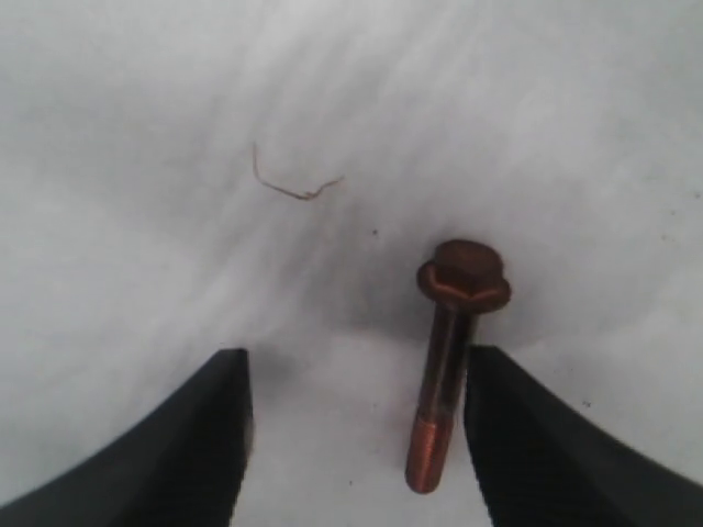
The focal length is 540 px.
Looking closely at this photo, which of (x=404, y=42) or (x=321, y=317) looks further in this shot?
(x=321, y=317)

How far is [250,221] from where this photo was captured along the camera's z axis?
0.12 m

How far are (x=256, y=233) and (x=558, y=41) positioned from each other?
0.249 feet

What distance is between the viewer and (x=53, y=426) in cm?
13.7

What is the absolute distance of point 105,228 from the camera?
0.12 m

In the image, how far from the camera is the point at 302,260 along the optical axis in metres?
0.13

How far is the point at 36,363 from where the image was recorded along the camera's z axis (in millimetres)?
129

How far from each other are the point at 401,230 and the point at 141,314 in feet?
0.21

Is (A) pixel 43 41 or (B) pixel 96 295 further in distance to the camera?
(B) pixel 96 295

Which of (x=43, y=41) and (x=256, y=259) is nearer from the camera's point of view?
(x=43, y=41)

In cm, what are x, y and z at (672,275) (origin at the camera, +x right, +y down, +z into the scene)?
(8.1, 0.9, 13.9)

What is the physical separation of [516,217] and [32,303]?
11.2 centimetres

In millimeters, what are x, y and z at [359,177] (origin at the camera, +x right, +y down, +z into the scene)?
(2, -14, 120)

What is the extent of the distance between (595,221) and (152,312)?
0.351ft

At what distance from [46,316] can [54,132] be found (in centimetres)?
4.3

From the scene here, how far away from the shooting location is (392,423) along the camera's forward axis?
0.485ft

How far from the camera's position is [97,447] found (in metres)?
0.14

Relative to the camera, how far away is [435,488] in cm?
14.7

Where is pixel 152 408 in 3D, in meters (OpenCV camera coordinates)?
(-0.050, 0.042, 0.137)

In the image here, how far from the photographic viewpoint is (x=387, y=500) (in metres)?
0.16
